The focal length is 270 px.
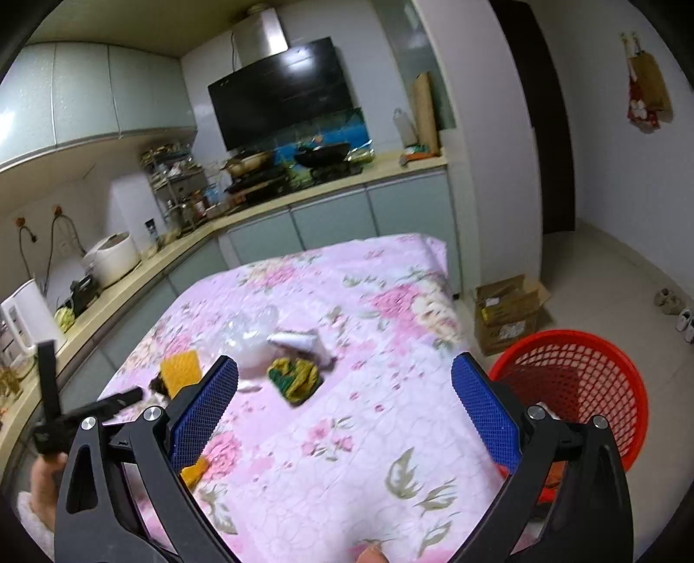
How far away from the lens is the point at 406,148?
1.447 metres

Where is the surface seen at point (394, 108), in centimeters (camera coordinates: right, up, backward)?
(31.0, 109.6, -138.3)

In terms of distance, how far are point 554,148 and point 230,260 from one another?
2.424m

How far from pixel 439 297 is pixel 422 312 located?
0.043m

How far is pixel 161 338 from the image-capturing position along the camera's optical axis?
1.565 feet

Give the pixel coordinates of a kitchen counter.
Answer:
(305, 196)

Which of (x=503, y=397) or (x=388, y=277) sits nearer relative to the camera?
(x=503, y=397)

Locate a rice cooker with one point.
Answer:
(113, 259)

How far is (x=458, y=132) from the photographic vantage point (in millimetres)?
780

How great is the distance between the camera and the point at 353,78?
129.2 centimetres

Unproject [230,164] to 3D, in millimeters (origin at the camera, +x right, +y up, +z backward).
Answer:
(-626, 657, -1261)

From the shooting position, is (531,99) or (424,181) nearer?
(424,181)

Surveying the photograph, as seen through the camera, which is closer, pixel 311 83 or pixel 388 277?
pixel 388 277

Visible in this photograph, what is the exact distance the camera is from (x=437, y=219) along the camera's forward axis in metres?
1.179

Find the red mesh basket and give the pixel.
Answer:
(577,381)

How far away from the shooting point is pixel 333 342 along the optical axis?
13.46 inches

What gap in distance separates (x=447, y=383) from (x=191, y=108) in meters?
2.130

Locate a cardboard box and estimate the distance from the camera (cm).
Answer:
(507, 312), 90.6 cm

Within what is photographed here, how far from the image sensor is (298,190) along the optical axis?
122.4 centimetres

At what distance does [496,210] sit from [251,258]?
1.165 meters

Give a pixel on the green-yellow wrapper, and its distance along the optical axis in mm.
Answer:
[295, 374], 268 mm

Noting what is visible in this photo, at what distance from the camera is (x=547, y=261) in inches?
55.31
